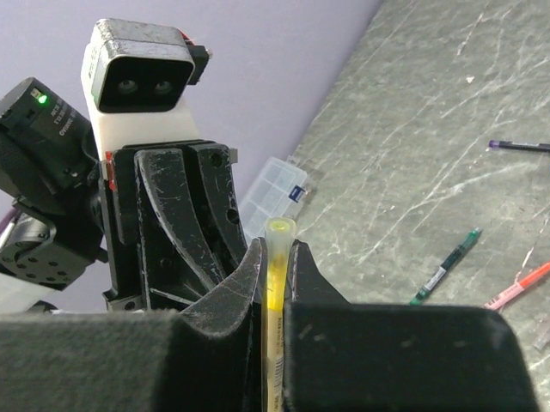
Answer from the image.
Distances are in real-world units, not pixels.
[request] How far is the spot at (44, 25) away from the spot at (479, 118)?
[reply] 63.0 centimeters
[request] depth check: the spot at (44, 25) vs the spot at (224, 141), which is farther
[reply] the spot at (224, 141)
[request] So which is further, the spot at (34, 58) or the spot at (411, 238)?
[reply] the spot at (34, 58)
[request] Let me know the depth of the spot at (288, 129).
[reply] 79.7 centimeters
[request] Distance of the spot at (149, 66) from the lens?
[reply] 17.9 centimeters
